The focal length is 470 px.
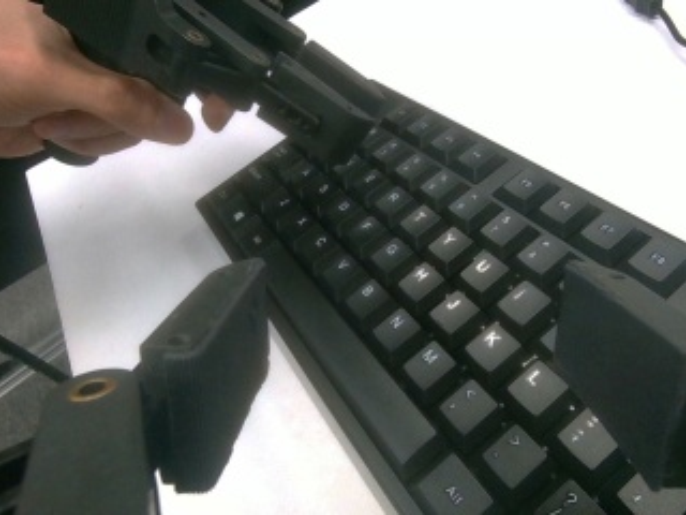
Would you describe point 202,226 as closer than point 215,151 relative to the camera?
Yes

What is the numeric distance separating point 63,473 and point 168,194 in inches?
10.68

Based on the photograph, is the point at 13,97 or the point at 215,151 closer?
the point at 13,97

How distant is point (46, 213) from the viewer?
0.339 meters

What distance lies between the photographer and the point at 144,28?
151 millimetres

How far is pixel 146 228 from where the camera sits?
28.8 cm

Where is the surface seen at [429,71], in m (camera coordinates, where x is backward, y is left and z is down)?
(-0.298, -0.056, -0.120)

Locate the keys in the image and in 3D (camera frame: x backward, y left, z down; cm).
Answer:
(431, 239), at (-18.9, -3.6, -0.7)

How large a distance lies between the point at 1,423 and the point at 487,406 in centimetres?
129.7

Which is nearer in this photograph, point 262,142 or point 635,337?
point 635,337

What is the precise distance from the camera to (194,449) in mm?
71

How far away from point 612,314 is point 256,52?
5.57 inches

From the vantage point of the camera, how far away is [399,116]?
242 millimetres

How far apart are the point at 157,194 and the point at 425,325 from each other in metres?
0.214

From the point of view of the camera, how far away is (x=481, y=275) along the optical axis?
16.6 centimetres

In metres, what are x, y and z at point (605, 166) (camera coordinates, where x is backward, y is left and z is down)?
(-0.206, -0.121, -0.042)

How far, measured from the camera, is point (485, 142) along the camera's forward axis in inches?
8.30

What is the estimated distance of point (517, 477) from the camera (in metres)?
0.124
